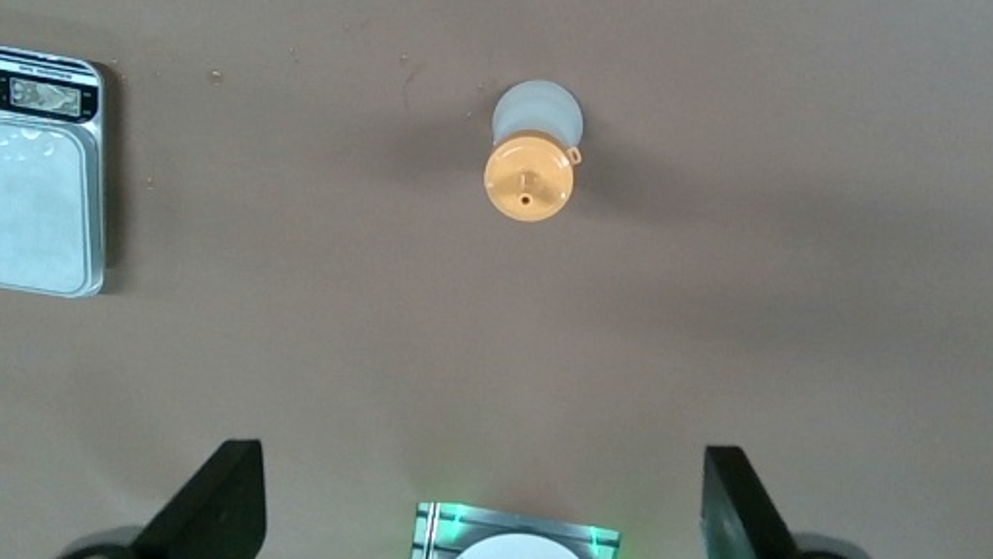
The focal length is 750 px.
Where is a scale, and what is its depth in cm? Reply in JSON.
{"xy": [6, 118], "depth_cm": 58.1}
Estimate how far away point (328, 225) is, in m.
0.629
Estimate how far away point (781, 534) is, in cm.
11.6
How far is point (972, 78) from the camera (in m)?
0.573
